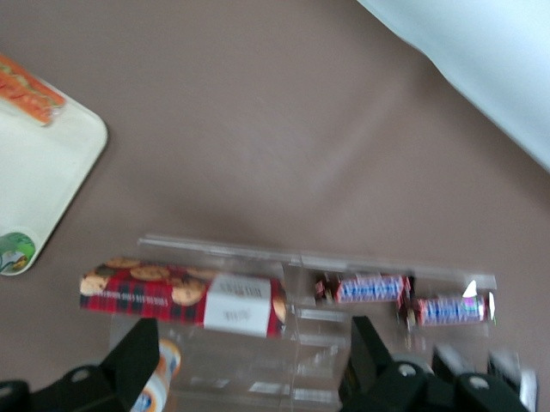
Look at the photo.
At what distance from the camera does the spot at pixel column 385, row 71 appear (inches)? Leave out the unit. 19.0
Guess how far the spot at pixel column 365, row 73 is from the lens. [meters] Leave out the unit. 0.482
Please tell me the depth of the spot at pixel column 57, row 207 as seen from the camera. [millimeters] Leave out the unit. 473
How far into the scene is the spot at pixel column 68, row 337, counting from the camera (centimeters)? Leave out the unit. 48.9
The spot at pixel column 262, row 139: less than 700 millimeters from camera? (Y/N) Y
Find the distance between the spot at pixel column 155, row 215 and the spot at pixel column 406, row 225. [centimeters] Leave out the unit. 37.1
